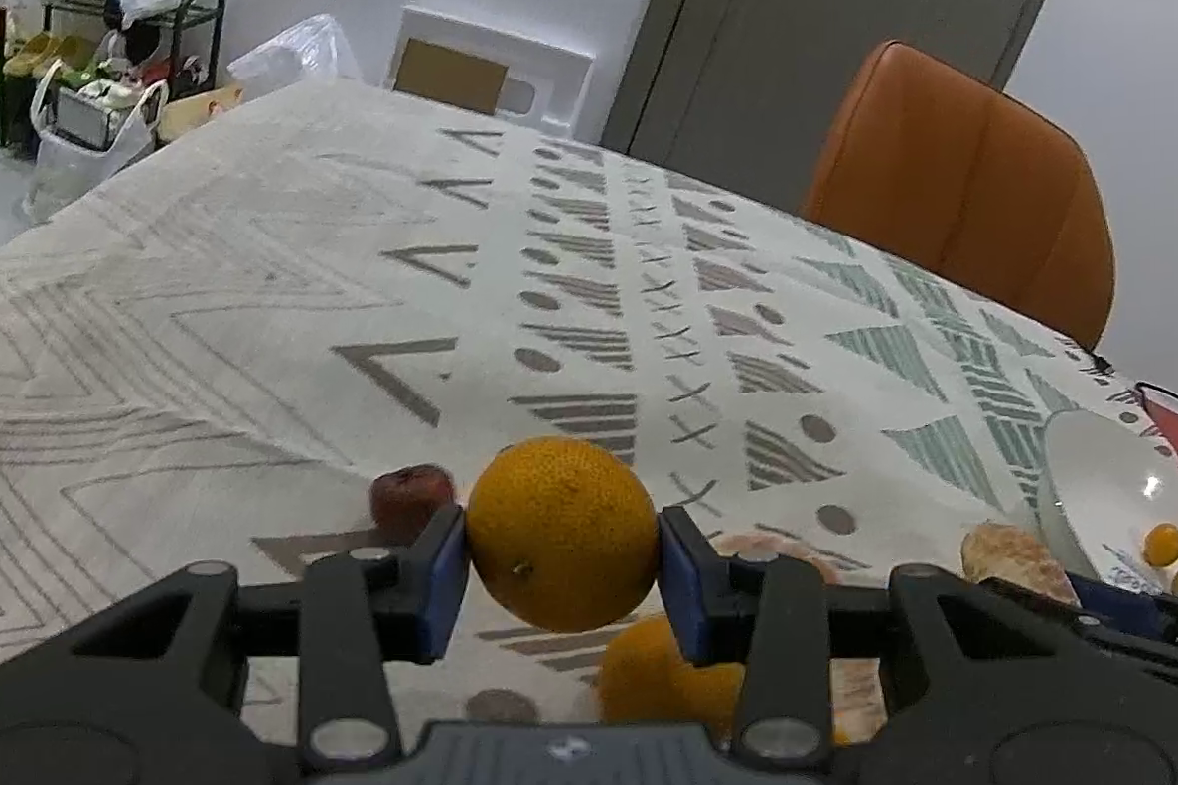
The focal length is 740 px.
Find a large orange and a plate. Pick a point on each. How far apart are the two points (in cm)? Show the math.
Large orange: pixel (560, 525), depth: about 12.9 cm
Plate: pixel (1106, 489), depth: about 33.3 cm
Difference across the image: about 31.2 cm
Depth difference = 33.3 - 12.9 = 20.4 cm
Distance = sqrt(difference across the image^2 + depth difference^2) = sqrt(31.2^2 + 20.4^2) = 37.3 cm
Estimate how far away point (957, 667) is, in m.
0.067
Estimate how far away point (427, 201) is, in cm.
37.7
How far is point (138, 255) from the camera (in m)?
0.267
